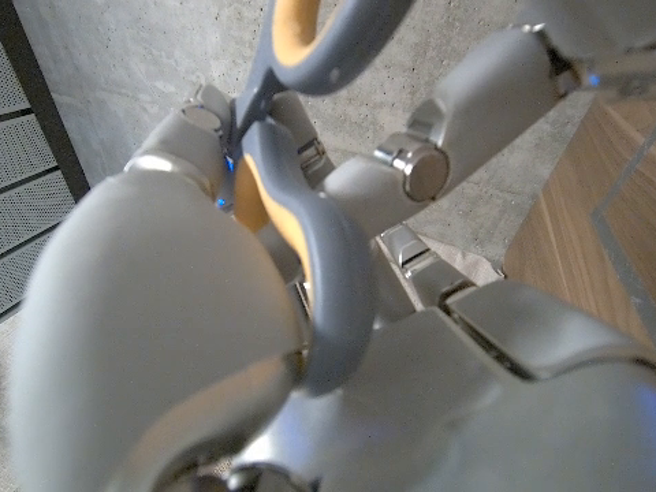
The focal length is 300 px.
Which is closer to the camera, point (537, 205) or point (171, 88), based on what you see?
point (537, 205)

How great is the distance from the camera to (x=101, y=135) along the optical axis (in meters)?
1.071

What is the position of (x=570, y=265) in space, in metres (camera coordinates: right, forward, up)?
(0.347, 0.465, -0.027)

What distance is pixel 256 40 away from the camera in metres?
0.715

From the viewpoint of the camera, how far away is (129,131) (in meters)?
1.010

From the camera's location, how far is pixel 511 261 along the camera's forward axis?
70.0 centimetres

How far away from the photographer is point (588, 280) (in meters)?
0.411

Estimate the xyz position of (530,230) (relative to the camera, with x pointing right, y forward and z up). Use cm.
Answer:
(41.0, 65.3, 2.8)

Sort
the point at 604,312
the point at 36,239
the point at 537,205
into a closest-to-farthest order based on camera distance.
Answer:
1. the point at 604,312
2. the point at 537,205
3. the point at 36,239

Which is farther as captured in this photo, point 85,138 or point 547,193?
point 85,138

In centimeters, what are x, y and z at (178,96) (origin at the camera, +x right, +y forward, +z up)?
(-44.0, 86.7, 40.1)

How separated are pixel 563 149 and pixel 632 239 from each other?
1.119ft

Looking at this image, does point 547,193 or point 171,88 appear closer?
point 547,193

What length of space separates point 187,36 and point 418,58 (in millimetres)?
575

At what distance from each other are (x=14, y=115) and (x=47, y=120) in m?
0.096

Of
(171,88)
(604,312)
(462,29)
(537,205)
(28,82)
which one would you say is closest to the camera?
(604,312)

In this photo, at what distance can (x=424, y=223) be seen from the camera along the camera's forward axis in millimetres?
810

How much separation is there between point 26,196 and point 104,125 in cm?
38.4

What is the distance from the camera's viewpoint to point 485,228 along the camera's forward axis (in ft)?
2.500

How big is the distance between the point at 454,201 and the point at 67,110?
134.9 cm

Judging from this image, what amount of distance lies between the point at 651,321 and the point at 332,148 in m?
0.644

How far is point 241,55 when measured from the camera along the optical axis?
744 mm

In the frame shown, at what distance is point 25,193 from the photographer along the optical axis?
3.389 ft
